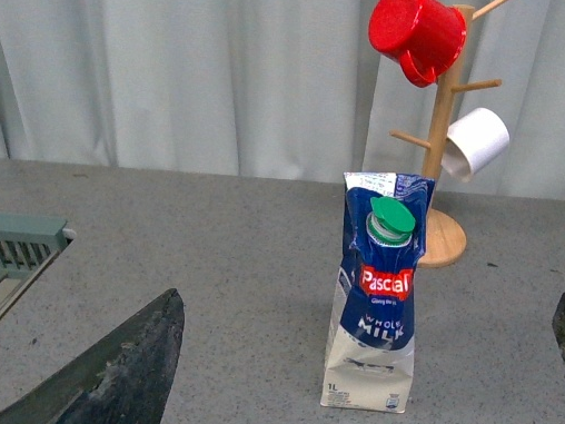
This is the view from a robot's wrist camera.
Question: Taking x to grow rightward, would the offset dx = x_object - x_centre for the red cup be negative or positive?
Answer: positive

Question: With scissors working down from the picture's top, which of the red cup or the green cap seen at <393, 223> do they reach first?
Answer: the red cup

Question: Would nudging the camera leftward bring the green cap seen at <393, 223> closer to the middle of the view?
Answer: no

